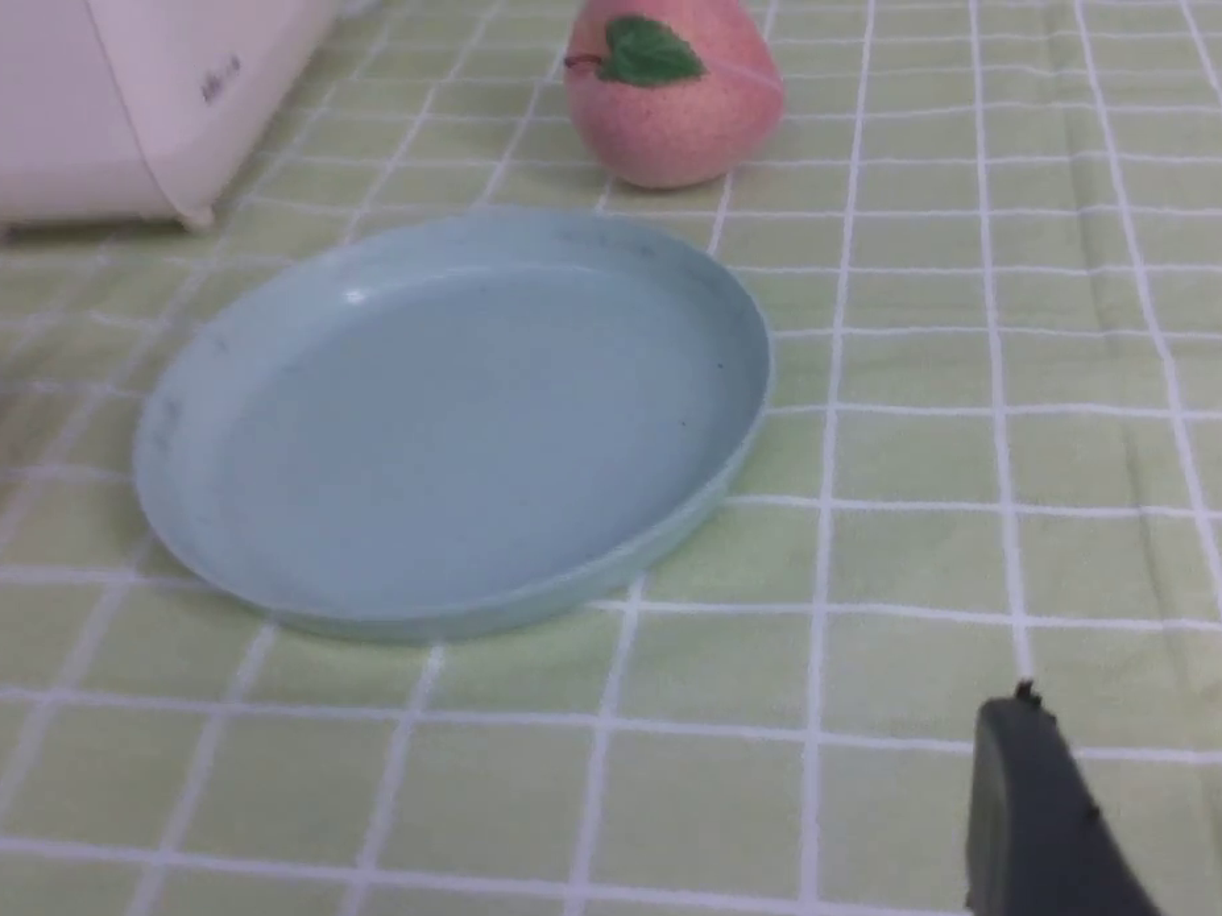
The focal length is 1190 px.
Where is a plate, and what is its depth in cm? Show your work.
Position in the image: (448, 430)
Edges: (139, 497), (773, 359)
Span in pixels = √((773 − 139)² + (497 − 359)²) = 649 px
Real span ≈ 18.2 cm
Depth = focal length × real span ÷ span in pixels = 1190 × 18.2 ÷ 649 = 33.4 cm
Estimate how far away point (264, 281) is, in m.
0.442
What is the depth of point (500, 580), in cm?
31.1
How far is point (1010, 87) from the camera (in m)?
0.498
